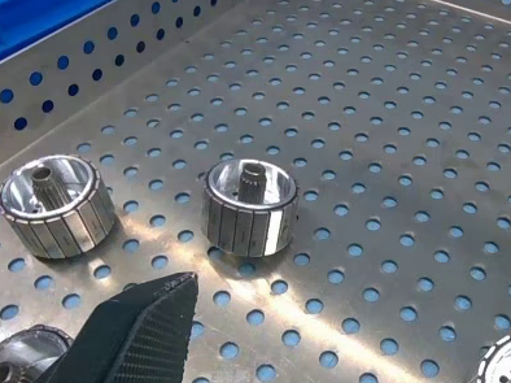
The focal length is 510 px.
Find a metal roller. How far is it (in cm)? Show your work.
Pixel: (56, 204)
Edges: (34, 161), (81, 254)
Apparent span = √((81 - 34)² + (254 - 161)²) = 104 px
Actual span ≈ 4.1 cm
Depth = focal length × actual span / apparent span = 510 × 4.1 / 104 = 20.1 cm
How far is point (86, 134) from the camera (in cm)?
25.5
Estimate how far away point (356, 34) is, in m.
0.324
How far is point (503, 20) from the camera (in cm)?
34.1
